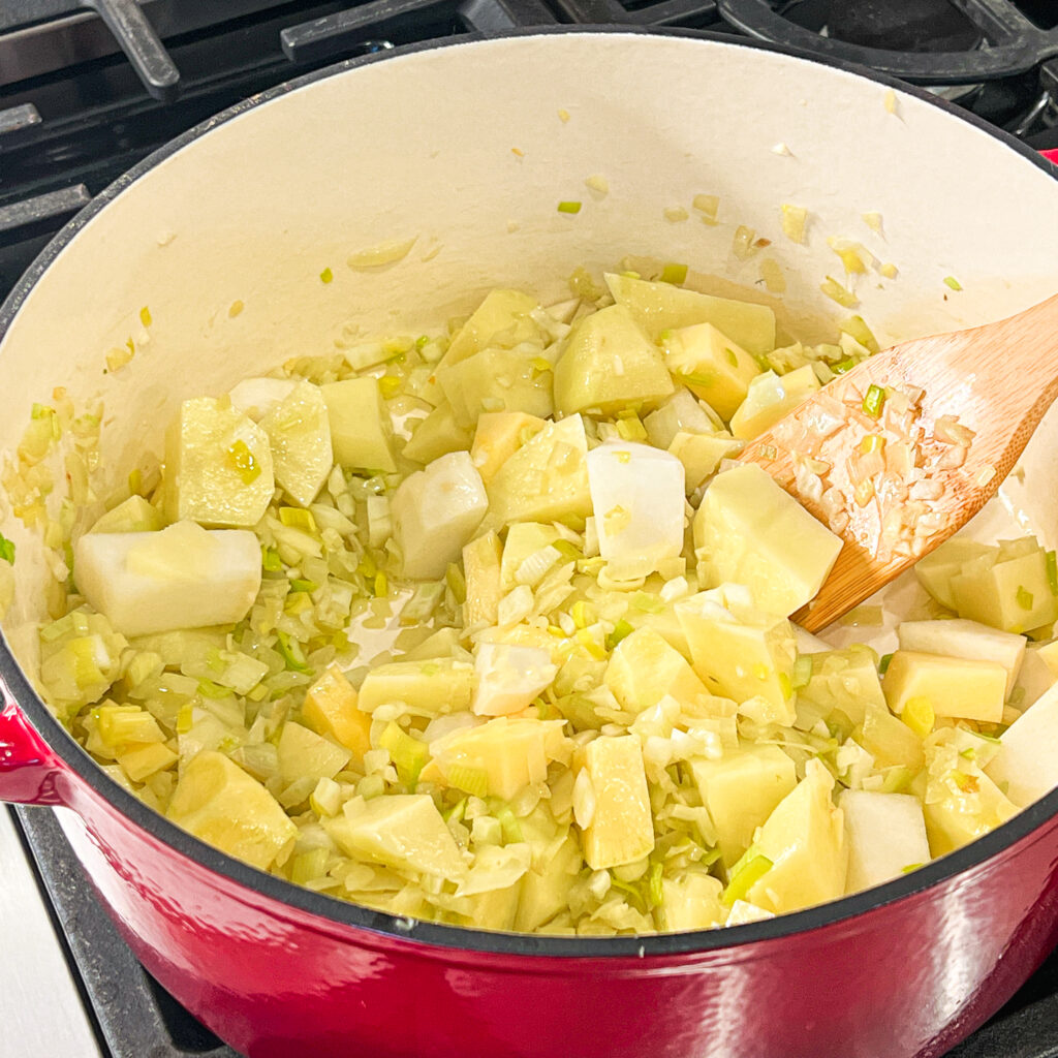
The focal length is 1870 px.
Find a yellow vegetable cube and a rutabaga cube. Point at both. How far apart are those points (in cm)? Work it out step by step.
Yellow vegetable cube: at (803, 847), depth ≈ 34.8 cm
Rutabaga cube: at (169, 577), depth ≈ 40.5 cm
Offset across the image ≈ 13.8 cm
Depth offset = 40.5 - 34.8 = 5.7 cm
Distance = √(offset across the image² + depth offset²) = √(13.8² + 5.7²) = 14.9 cm
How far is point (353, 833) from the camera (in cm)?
36.3
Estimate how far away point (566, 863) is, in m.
0.375
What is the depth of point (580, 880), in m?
0.376
